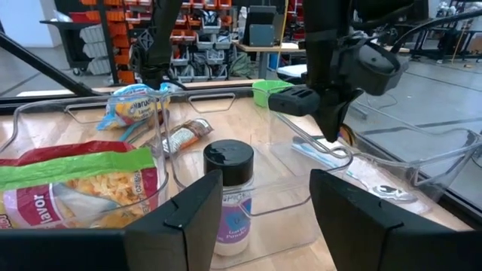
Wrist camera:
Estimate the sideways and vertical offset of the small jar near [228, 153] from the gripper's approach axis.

left by 2.2 centimeters; down by 3.2 centimeters

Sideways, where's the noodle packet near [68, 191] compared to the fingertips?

left by 11.9 centimeters

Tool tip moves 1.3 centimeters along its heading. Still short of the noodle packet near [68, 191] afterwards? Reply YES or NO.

YES

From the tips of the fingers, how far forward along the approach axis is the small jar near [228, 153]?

9.6 centimeters

